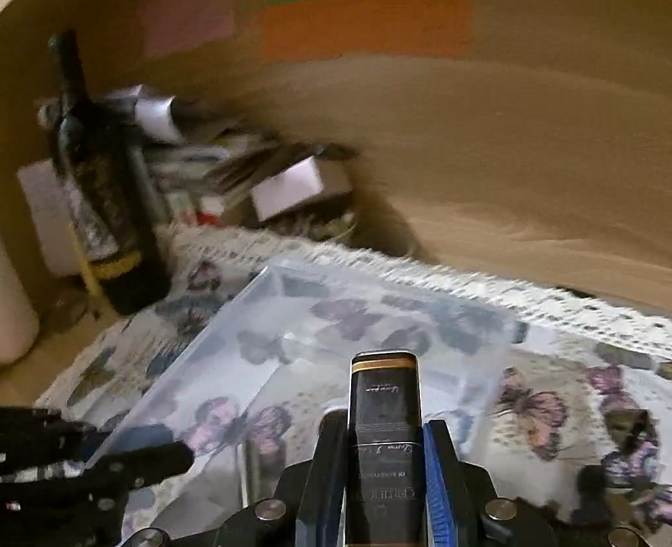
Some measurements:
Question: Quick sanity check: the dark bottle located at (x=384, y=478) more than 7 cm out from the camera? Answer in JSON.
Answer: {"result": true}

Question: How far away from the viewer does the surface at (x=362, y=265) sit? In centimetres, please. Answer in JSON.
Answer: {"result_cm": 33.7}

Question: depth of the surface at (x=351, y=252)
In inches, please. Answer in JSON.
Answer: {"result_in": 13.2}

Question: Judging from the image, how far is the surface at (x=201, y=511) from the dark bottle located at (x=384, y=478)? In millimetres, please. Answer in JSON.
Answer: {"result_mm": 153}

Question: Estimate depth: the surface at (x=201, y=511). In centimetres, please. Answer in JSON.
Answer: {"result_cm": 19.4}

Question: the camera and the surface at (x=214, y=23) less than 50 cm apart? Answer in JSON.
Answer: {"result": true}

